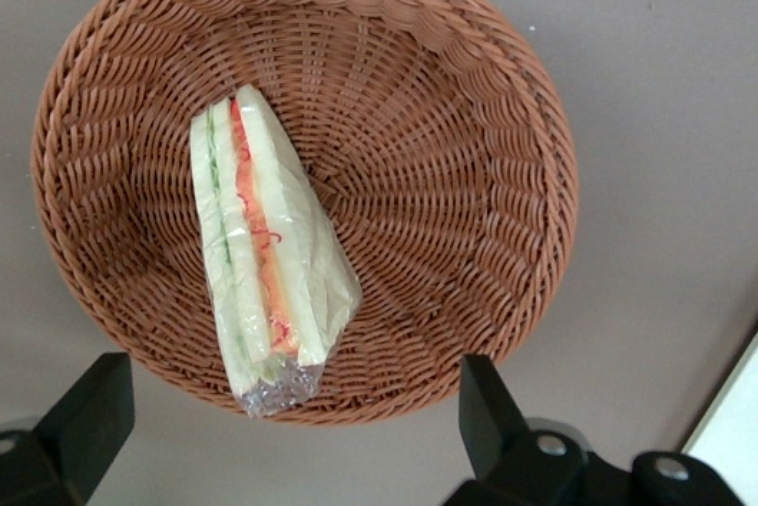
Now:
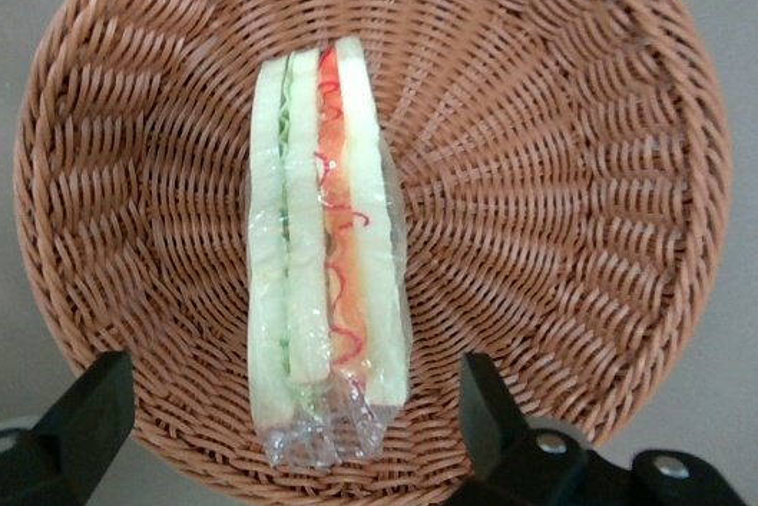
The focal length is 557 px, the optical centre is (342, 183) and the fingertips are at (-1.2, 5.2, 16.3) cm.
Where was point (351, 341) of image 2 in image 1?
[280, 328]
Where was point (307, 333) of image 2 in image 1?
[249, 332]
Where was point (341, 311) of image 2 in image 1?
[271, 309]
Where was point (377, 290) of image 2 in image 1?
[294, 288]
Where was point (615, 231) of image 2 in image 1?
[505, 225]
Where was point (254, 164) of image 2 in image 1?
[200, 208]
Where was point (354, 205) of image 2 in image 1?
[269, 228]
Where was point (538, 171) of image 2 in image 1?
[447, 178]
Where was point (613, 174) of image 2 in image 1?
[505, 181]
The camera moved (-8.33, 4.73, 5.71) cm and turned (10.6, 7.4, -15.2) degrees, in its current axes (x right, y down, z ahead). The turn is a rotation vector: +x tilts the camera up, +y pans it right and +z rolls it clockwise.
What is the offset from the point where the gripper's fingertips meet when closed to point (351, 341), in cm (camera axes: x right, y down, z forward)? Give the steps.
Match in image 1: (280, 328)
Lens distortion: small
With the camera's turn undone = (280, 328) rotated by (-10.6, -7.4, 15.2) degrees = (145, 416)
Parallax in x = 145 − 351 = -206 px
Pixels from centre = 145 − 342 = -197 px
Depth = (focal length × move right − pixels from centre × move ahead) / parallax = (557 × (-8.33) − (-197) × 5.71) / (-206) = (-4639.81 − (-1124.87)) / (-206) = -3514.94 / (-206) = 17.1 cm
Right of the camera = (x − centre x) × depth / focal length = (351 − 342) × 17.1 / 557 = 0.3 cm
Down from the camera = (y − centre y) × depth / focal length = (341 − 183) × 17.1 / 557 = 4.9 cm
From the fingertips = (right, down, depth) − fingertips = (0.3, 4.9, 17.1) − (-1.2, 5.2, 16.3) = (1.5, -0.3, 0.8) cm
Between the fingers? maybe
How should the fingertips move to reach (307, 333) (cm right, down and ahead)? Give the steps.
Match in image 1: (249, 332)
Lens distortion: small
With the camera's turn undone = (249, 332) rotated by (-10.6, -7.4, 15.2) degrees = (110, 412)
Parallax in x = 110 − 307 = -197 px
Pixels from centre = 110 − 342 = -232 px
Depth = (focal length × move right − pixels from centre × move ahead) / parallax = (557 × (-8.33) − (-232) × 5.71) / (-197) = (-4639.81 − (-1324.72)) / (-197) = -3315.09 / (-197) = 16.8 cm
Right of the camera = (x − centre x) × depth / focal length = (307 − 342) × 16.8 / 557 = -1.1 cm
Down from the camera = (y − centre y) × depth / focal length = (333 − 183) × 16.8 / 557 = 4.5 cm
From the fingertips = (right, down, depth) − fingertips = (-1.1, 4.5, 16.8) − (-1.2, 5.2, 16.3) = (0.1, -0.7, 0.5) cm
Between the fingers? maybe
